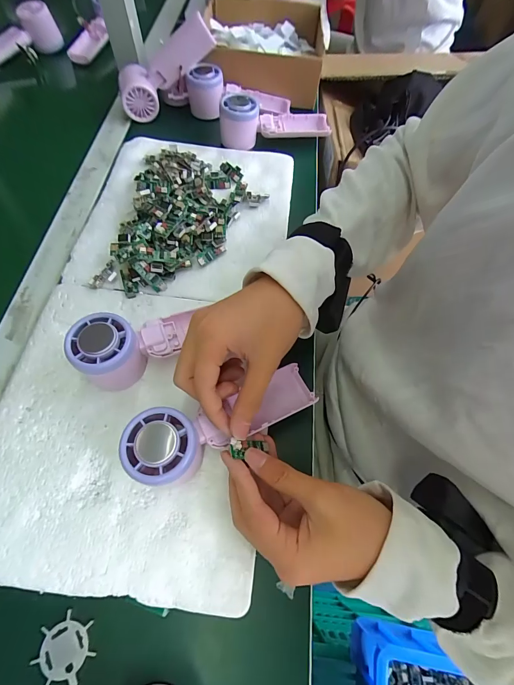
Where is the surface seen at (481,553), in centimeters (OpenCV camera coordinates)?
(17.2, 16.2, 25.0)

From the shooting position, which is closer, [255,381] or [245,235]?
[255,381]

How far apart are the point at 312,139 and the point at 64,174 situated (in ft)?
2.191

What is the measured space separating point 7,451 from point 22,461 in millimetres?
17

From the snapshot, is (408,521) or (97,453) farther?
(97,453)

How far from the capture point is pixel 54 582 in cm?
24.3

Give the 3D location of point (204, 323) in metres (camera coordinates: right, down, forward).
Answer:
(-0.038, -0.014, 0.238)

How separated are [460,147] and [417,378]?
196 mm

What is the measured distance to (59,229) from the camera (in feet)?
1.351

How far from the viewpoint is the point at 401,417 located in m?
0.294

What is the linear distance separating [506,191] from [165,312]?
303 mm

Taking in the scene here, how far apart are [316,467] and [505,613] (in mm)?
262

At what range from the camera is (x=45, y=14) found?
1.837 ft

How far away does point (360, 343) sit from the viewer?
400 mm

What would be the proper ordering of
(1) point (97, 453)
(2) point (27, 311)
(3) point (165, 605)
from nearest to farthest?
(3) point (165, 605)
(1) point (97, 453)
(2) point (27, 311)

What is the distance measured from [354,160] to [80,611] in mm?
624

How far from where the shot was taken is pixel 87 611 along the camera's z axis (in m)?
0.245

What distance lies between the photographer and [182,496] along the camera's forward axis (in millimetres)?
275

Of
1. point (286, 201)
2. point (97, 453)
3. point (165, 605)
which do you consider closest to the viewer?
point (165, 605)

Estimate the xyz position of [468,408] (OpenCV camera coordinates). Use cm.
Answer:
(14.7, 4.6, 22.8)

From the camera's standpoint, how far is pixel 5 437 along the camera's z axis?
0.287 m

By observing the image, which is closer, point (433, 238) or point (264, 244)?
point (433, 238)

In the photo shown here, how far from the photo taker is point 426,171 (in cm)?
29.2
